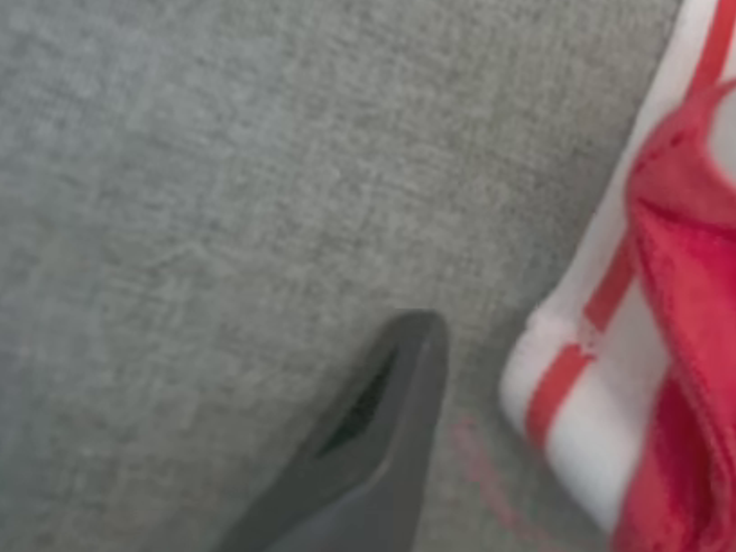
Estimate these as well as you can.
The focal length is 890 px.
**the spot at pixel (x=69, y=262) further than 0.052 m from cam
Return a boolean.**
true

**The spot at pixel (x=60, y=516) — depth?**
The spot at pixel (x=60, y=516) sits about 9.4 cm away.

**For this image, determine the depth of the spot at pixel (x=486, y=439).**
Its depth is about 10.2 cm.

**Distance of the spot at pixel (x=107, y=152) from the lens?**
I'd say 9.5 cm.

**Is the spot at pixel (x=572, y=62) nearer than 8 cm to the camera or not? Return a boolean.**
false

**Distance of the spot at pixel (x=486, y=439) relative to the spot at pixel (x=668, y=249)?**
The distance is about 3.1 cm.

